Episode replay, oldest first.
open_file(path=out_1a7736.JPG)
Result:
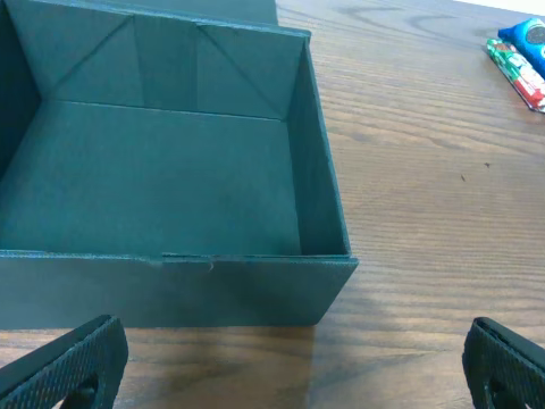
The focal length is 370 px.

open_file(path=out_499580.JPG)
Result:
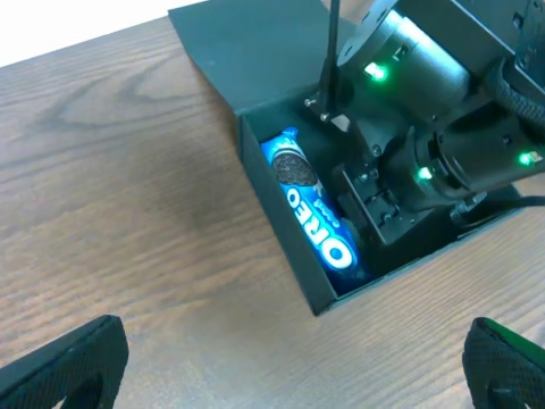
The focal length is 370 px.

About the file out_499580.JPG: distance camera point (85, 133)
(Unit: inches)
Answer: 15.9
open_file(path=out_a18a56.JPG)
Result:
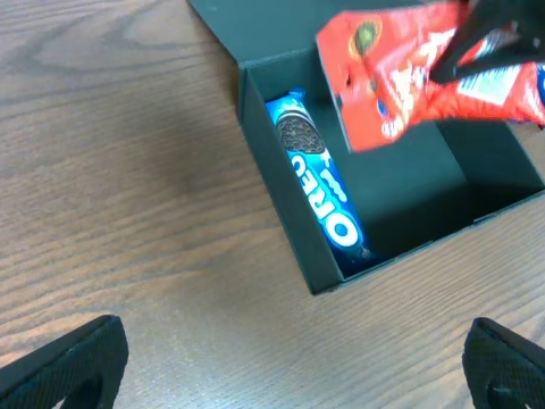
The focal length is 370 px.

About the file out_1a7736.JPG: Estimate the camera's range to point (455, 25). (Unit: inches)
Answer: 19.7
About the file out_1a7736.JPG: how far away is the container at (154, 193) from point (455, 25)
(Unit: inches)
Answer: 19.1
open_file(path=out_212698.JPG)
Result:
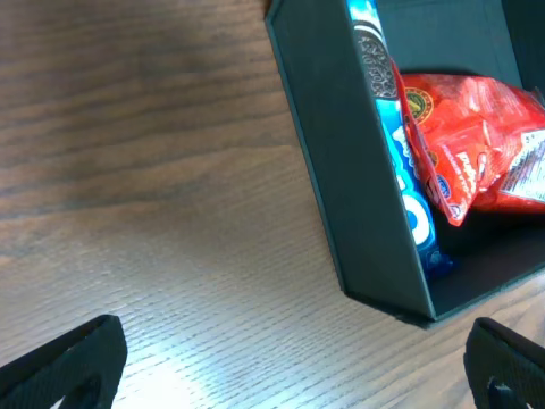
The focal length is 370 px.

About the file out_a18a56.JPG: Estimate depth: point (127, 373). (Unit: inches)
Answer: 11.2
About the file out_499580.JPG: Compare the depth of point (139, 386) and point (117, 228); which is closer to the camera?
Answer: point (139, 386)
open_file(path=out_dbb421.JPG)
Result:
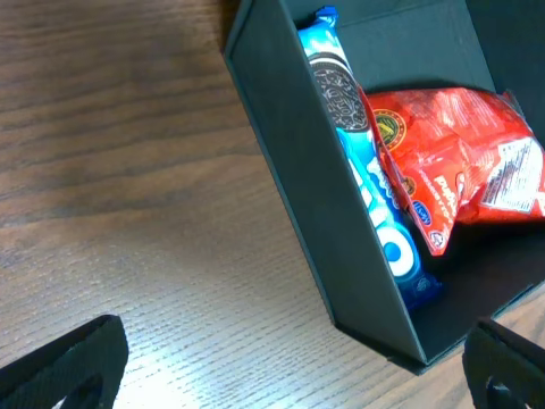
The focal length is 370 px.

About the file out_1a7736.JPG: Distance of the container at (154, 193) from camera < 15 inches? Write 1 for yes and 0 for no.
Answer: 1
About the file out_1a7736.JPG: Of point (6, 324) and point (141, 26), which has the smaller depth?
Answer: point (6, 324)
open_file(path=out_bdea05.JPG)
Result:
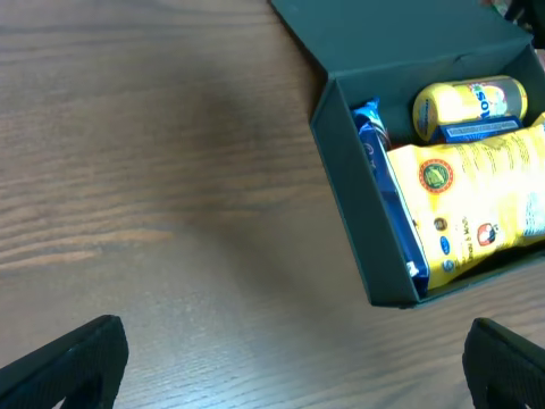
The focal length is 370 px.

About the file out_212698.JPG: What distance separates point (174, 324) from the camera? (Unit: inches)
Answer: 8.1
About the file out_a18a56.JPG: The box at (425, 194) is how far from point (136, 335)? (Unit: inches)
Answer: 11.4
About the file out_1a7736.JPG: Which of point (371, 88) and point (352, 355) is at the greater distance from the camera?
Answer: point (371, 88)
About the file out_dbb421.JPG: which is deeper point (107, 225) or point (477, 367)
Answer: point (107, 225)
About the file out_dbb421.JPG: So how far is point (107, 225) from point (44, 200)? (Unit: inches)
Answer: 1.2
